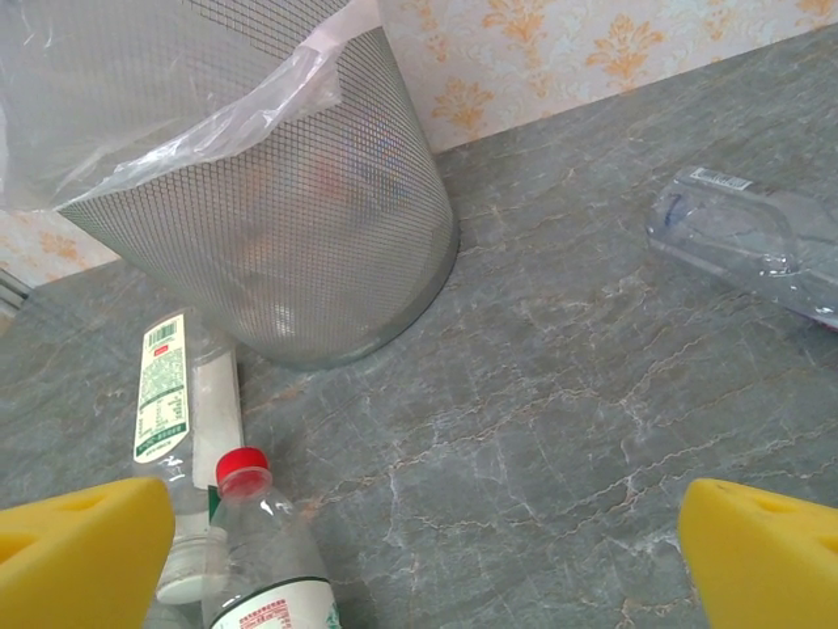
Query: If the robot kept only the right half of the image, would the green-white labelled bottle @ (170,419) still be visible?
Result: no
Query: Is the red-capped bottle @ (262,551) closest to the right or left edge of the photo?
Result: left
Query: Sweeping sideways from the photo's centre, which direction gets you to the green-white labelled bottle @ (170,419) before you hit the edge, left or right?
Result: left
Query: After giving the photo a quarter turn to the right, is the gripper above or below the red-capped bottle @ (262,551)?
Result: below
